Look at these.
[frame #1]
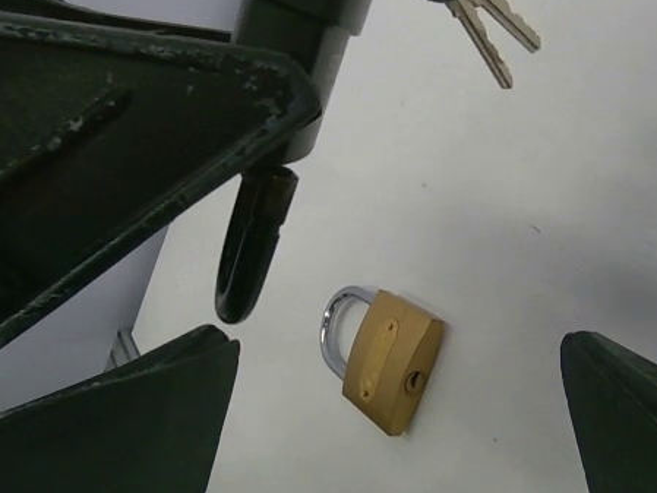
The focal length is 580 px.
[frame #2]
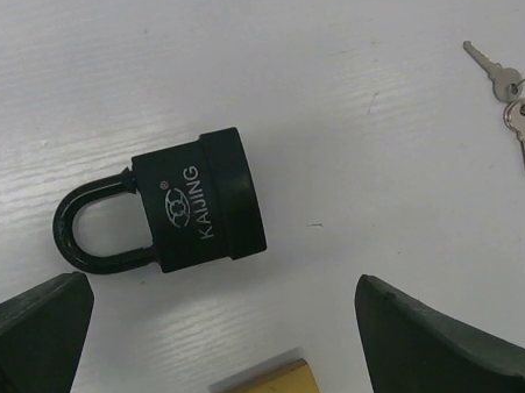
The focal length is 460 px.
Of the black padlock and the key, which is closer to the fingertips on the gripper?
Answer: The black padlock.
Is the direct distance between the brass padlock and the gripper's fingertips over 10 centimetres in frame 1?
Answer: Yes.
